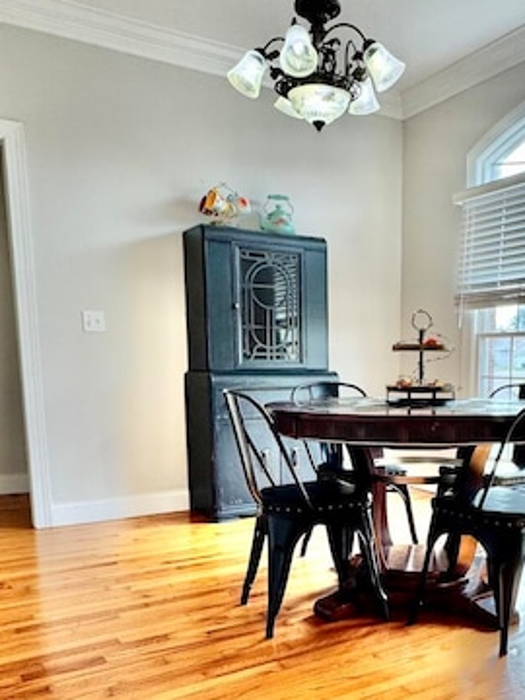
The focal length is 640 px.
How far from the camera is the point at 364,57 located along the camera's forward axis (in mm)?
2670

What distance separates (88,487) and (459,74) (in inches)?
138

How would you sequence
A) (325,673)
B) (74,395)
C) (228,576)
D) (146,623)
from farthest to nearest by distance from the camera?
(74,395)
(228,576)
(146,623)
(325,673)

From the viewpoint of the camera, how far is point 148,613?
245 cm

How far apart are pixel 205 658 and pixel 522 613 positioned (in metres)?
1.20

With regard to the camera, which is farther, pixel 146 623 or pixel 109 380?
pixel 109 380

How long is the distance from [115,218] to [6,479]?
2.28 metres

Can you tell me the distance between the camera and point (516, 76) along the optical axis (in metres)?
3.99

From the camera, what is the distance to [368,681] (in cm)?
178

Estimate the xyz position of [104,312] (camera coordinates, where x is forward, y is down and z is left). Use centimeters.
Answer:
(415, -16, 89)

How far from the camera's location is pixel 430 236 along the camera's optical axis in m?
4.65

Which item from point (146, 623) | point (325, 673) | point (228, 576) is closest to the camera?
point (325, 673)

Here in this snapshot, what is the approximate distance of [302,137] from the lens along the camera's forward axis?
4.66 meters

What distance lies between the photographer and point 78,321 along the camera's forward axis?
161 inches

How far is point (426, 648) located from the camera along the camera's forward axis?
77.8 inches

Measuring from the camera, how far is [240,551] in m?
3.24

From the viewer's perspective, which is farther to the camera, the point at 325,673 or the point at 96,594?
the point at 96,594

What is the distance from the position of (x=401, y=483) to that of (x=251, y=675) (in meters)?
1.04

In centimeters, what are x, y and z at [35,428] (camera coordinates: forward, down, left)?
(397, 51, 126)

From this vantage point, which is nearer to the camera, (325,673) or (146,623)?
(325,673)

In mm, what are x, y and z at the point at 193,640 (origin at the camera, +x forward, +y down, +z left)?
(2175, 1030, 232)

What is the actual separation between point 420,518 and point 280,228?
6.64 feet

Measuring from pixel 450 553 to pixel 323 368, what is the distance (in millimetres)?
2148
